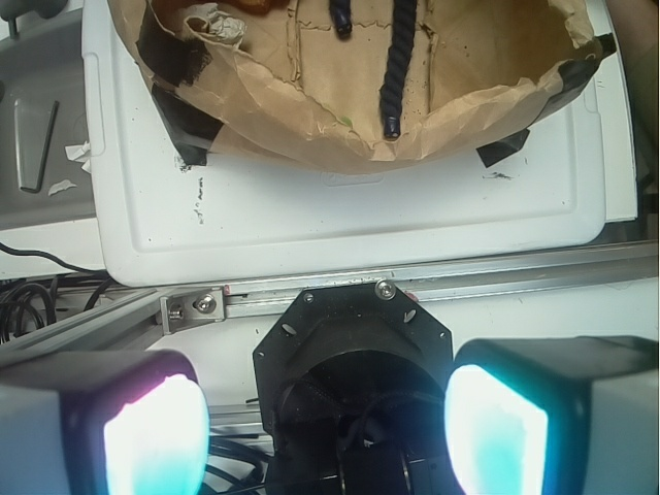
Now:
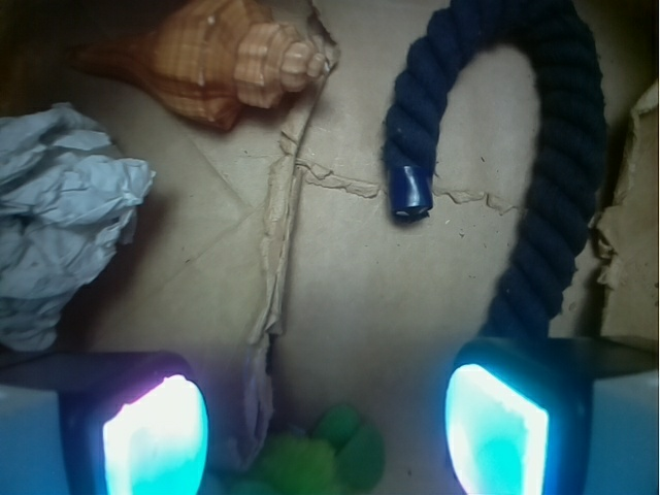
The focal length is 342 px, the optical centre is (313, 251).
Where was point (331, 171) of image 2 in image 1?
[310, 21]
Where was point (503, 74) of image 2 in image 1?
out of view
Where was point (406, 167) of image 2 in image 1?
[338, 11]
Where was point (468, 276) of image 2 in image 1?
[374, 56]
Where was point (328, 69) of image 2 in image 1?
out of view
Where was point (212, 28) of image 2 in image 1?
out of view
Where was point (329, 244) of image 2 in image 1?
[314, 51]
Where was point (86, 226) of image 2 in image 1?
[229, 42]
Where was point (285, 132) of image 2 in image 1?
[289, 8]
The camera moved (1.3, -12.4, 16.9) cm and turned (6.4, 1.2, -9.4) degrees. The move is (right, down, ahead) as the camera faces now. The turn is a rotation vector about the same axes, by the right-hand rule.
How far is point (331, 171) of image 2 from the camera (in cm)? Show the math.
Match in image 1: (310, 21)
Lens distortion: too large to triangulate
Estimated depth: about 11.1 cm
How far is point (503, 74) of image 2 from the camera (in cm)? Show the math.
Match in image 1: out of view, so can't triangulate
Estimated depth: about 11.2 cm
